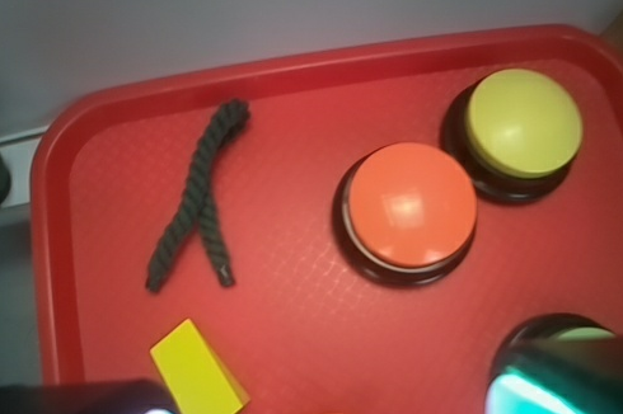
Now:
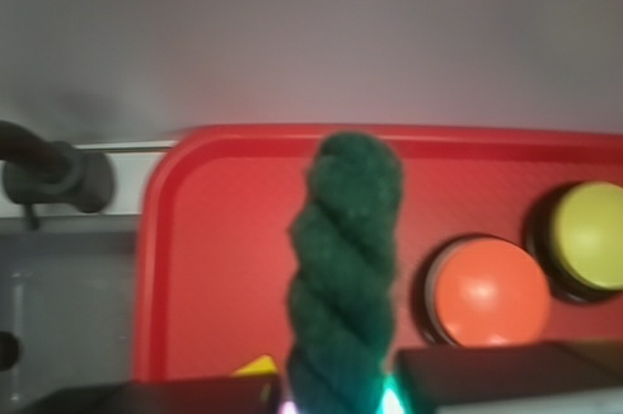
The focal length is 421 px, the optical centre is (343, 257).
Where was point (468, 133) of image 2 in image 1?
[363, 52]
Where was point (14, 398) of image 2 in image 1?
out of view
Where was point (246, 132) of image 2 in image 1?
[130, 93]
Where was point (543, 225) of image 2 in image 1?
[459, 125]
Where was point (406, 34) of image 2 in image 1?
out of view
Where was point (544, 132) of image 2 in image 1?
[444, 37]
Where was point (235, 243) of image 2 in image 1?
[137, 208]
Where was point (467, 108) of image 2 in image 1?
[352, 21]
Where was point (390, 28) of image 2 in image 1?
out of view
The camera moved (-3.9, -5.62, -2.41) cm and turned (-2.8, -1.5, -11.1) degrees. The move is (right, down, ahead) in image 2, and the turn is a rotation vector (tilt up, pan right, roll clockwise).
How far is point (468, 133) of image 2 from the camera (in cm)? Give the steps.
Match in image 1: (363, 52)
Lens distortion: small
Corrected for the turn = (363, 52) rotated by (2.8, 1.5, 11.1) degrees = (417, 34)
Disparity in y = 34 - 133 = -99 px
Pixels from centre = 34 - 257 = -223 px
Depth = (focal length * move down - pixels from centre * move ahead) / disparity = (421 * (-5.62) - (-223) * (-2.41)) / (-99) = (-2366.02 - 537.43) / (-99) = -2903.45 / (-99) = 29.3 cm
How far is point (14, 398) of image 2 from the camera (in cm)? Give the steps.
Match in image 1: out of view, so can't triangulate
Estimated depth ≈ 29.0 cm
